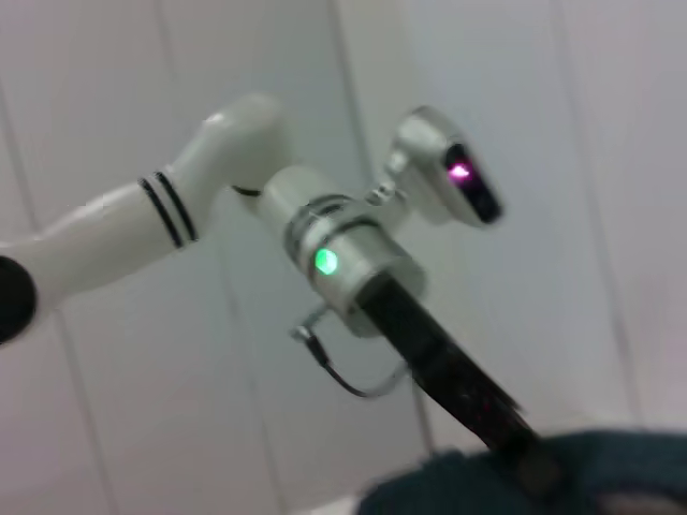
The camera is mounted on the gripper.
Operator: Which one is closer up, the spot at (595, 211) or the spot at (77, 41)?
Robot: the spot at (595, 211)
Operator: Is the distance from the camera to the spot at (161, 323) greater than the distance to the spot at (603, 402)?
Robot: yes
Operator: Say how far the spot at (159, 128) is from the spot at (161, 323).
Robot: about 0.47 metres
